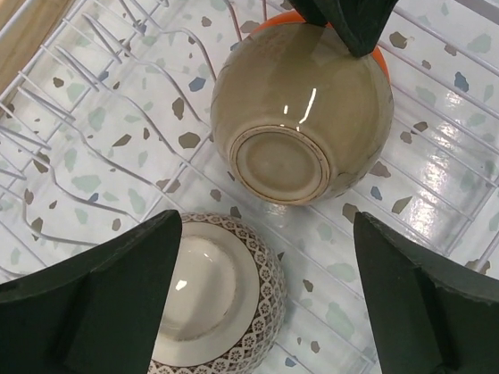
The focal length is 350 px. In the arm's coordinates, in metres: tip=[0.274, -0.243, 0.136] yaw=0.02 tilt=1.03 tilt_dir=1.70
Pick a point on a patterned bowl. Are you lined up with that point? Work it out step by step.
Patterned bowl: pixel (223, 313)
Spot straight below the gripper: (300, 222)
Gap right in the image ≈ -0.030 m
Gap up in the image ≈ -0.047 m
Image right, in the arm's axes = (cos(yaw), sin(yaw)) = (cos(0.02), sin(0.02)) = (1.000, 0.020)
Image up, in the arm's axes = (-sin(yaw), cos(yaw)) = (-0.020, 1.000)
Move = gap right × image right + gap up × image up = -0.030 × (1.000, 0.020) + (-0.047) × (-0.020, 1.000) = (-0.029, -0.048) m
Goal = tip + move = (0.274, -0.243) + (-0.029, -0.048) = (0.245, -0.291) m
Distance to move = √((-0.029)² + (-0.048)²) = 0.056 m
Lined up (within 0.02 m)? 0.056 ≥ 0.02, so no
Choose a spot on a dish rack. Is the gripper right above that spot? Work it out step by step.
Dish rack: pixel (104, 146)
Spot straight below the gripper: (300, 222)
Gap right in the image ≈ -0.171 m
Gap up in the image ≈ 0.064 m
Image right, in the arm's axes = (cos(yaw), sin(yaw)) = (cos(0.02), sin(0.02)) = (1.000, 0.020)
Image up, in the arm's axes = (-sin(yaw), cos(yaw)) = (-0.020, 1.000)
Move = gap right × image right + gap up × image up = -0.171 × (1.000, 0.020) + 0.064 × (-0.020, 1.000) = (-0.172, 0.061) m
Goal = tip + move = (0.274, -0.243) + (-0.172, 0.061) = (0.102, -0.182) m
Distance to move = √((-0.172)² + 0.061²) = 0.182 m
Lined up (within 0.02 m)? 0.182 ≥ 0.02, so no
